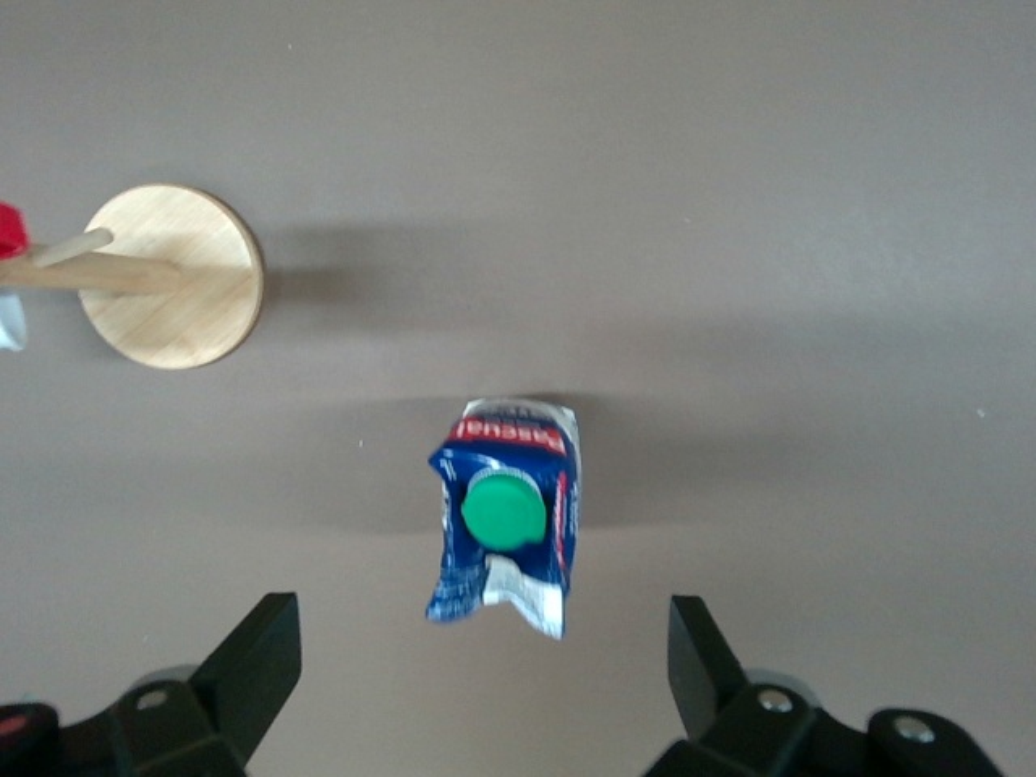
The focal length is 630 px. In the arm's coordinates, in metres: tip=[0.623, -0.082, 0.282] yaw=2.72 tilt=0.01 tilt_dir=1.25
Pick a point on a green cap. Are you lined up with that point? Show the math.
Green cap: at (505, 510)
Where the gripper would land: (498, 522)
Gap right in the picture ≈ 0.003 m
Gap up in the picture ≈ 0.006 m
Picture right, in the arm's axes = (cos(yaw), sin(yaw)) = (cos(2.72), sin(2.72)) = (-0.912, 0.409)
Picture up, in the arm's axes = (-sin(yaw), cos(yaw)) = (-0.409, -0.912)
Move = gap right · picture right + gap up · picture up = 0.003 · (-0.912, 0.409) + 0.006 · (-0.409, -0.912) = (-0.005, -0.004) m
Target = tip + move = (0.623, -0.082) + (-0.005, -0.004) = (0.618, -0.086) m
Distance to move = √((-0.005)² + (-0.004)²) = 0.006 m
Lined up (within 0.02 m)? 0.006 < 0.02, so yes
